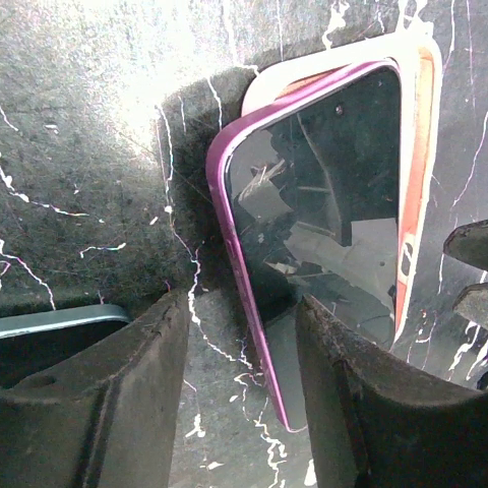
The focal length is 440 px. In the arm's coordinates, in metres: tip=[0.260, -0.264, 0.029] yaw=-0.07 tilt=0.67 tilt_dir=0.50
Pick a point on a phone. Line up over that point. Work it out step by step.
Phone: at (322, 193)
Spot straight below the gripper: (240, 300)
Offset right in the picture ≈ 0.024 m
Offset up in the picture ≈ 0.037 m
Picture right, in the arm's axes = (cos(yaw), sin(yaw)) = (cos(-0.07), sin(-0.07)) = (0.998, -0.070)
Picture up, in the arm's axes = (-sin(yaw), cos(yaw)) = (0.070, 0.998)
Move = offset right × picture right + offset up × picture up = 0.024 × (0.998, -0.070) + 0.037 × (0.070, 0.998) = (0.027, 0.035) m
Target = tip + move = (0.260, -0.264) + (0.027, 0.035) = (0.287, -0.229) m
Distance to move = √(0.027² + 0.035²) = 0.044 m
Lined up already (within 0.02 m)? 0.044 ≥ 0.02, so no
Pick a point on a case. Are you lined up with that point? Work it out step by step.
Case: at (424, 92)
Spot straight below the gripper: (240, 300)
Offset right in the picture ≈ 0.089 m
Offset up in the picture ≈ 0.057 m
Picture right, in the arm's axes = (cos(yaw), sin(yaw)) = (cos(-0.07), sin(-0.07)) = (0.998, -0.070)
Picture up, in the arm's axes = (-sin(yaw), cos(yaw)) = (0.070, 0.998)
Move = offset right × picture right + offset up × picture up = 0.089 × (0.998, -0.070) + 0.057 × (0.070, 0.998) = (0.093, 0.051) m
Target = tip + move = (0.260, -0.264) + (0.093, 0.051) = (0.353, -0.213) m
Distance to move = √(0.093² + 0.051²) = 0.106 m
Lined up (within 0.02 m)? 0.106 ≥ 0.02, so no
